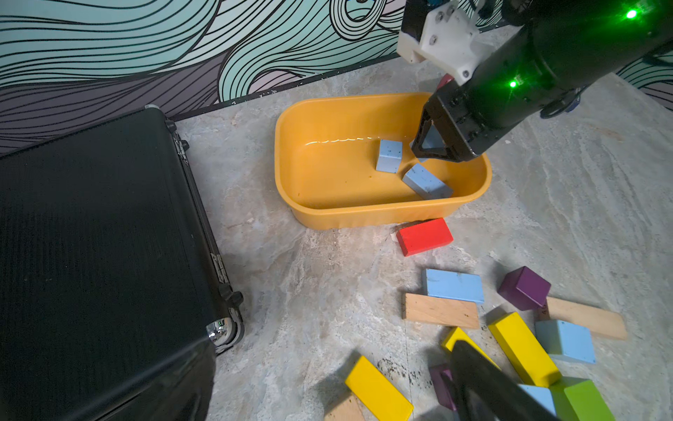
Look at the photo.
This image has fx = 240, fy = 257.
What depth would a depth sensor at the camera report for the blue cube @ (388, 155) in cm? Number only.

31.4

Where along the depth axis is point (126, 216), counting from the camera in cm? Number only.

23.6

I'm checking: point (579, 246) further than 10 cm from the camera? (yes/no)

Yes

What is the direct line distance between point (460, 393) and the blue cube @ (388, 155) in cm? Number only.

26.5

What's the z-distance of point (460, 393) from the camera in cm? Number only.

8.9

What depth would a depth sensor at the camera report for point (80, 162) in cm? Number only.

26.3

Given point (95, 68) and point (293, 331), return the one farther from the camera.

point (95, 68)

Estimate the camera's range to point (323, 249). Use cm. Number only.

29.2

